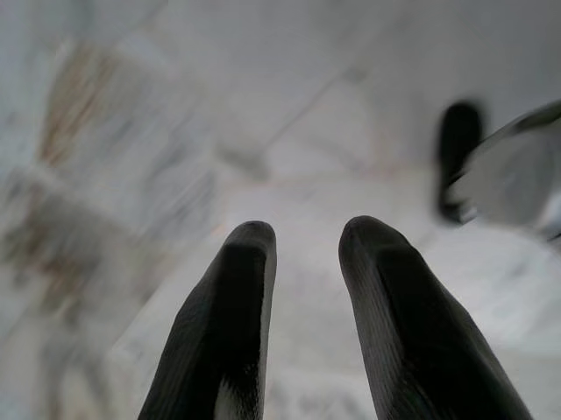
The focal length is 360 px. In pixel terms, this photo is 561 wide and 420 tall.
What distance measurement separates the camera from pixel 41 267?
875 mm

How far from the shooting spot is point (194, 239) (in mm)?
751

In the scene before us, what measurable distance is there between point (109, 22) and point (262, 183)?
509 millimetres

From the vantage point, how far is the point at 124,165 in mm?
768

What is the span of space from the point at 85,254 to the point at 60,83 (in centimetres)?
39.1

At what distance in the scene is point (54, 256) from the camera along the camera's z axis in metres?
0.86

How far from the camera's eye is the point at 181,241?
76.4cm

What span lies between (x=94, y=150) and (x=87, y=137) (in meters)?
0.03

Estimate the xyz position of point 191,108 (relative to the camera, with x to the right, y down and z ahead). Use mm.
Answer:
(-179, -199, 697)

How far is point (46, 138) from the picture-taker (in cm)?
80.5

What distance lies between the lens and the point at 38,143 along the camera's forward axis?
0.81m

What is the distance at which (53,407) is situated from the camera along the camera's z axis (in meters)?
0.97

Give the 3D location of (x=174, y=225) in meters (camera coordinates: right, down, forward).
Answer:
(-0.230, 0.034, 0.759)

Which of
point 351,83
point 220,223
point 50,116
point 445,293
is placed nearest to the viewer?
point 445,293

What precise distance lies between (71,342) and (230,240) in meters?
1.03

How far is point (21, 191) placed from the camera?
844 millimetres

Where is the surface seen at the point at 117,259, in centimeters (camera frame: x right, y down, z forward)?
(-38.3, 11.6, 82.1)

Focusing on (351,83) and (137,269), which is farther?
(137,269)

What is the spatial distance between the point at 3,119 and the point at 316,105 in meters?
0.73

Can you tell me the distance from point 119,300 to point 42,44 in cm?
61.2

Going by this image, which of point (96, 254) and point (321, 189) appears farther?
point (96, 254)

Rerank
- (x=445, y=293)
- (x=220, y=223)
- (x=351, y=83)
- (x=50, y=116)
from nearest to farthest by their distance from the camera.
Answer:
(x=445, y=293), (x=351, y=83), (x=220, y=223), (x=50, y=116)
